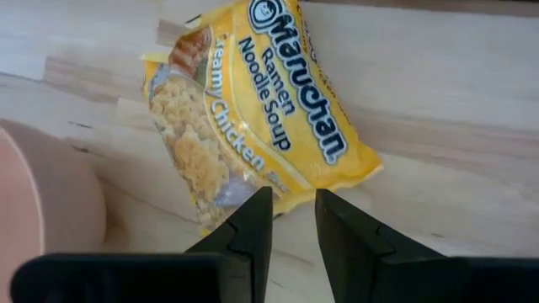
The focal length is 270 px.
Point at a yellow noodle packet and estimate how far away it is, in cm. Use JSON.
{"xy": [253, 123], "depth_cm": 14.6}
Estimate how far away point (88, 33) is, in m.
0.236
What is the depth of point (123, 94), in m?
0.224
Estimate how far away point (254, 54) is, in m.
0.152
